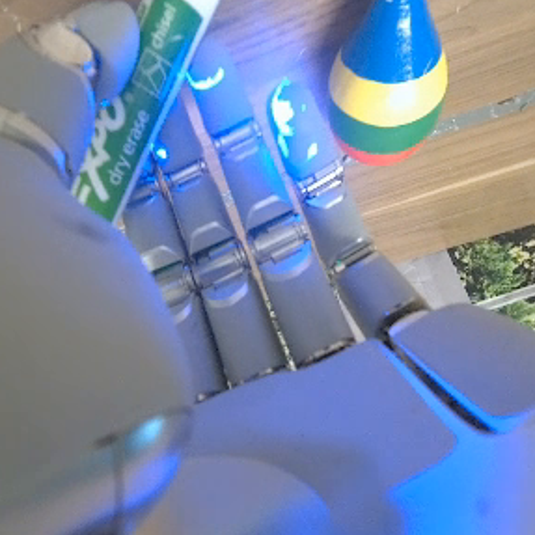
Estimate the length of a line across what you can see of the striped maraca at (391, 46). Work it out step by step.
True span ≈ 4.2 cm
Edges: (342, 46), (440, 46)
Apparent span = 440 − 342 = 98 px
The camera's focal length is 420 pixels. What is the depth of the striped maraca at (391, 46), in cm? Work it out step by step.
Depth = focal length × true span ÷ apparent span = 420 × 4.2 ÷ 98 = 18.0 cm
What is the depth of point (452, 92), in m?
0.264
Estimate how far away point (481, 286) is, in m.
0.503
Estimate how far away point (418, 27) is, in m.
0.172
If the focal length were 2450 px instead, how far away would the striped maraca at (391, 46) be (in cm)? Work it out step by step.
Depth = focal length × true span ÷ apparent span = 2450 × 4.2 ÷ 98 = 105.0 cm
